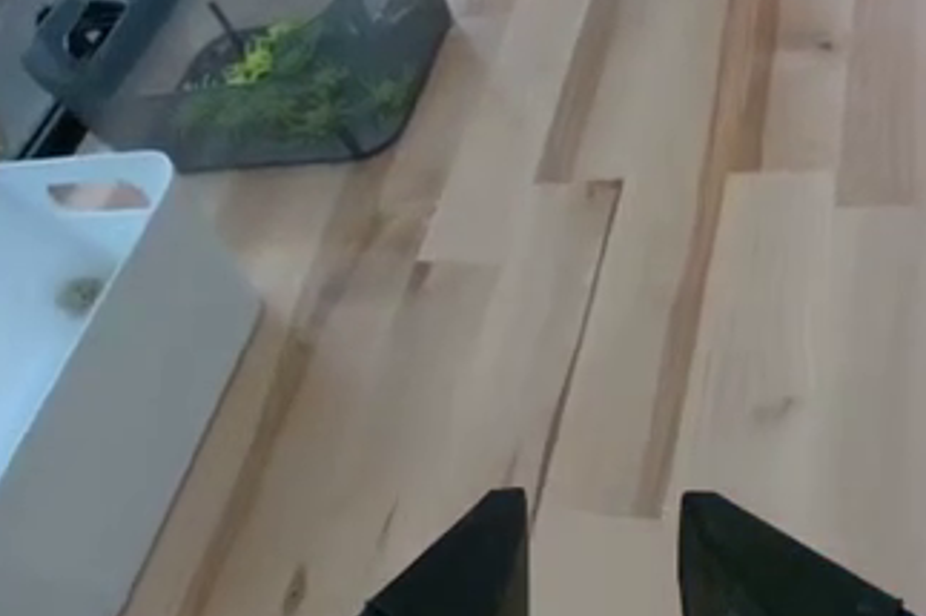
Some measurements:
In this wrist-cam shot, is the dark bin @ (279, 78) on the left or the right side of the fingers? left
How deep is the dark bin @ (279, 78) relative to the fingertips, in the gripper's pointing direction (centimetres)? about 35.5 cm
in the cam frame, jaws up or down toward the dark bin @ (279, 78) up
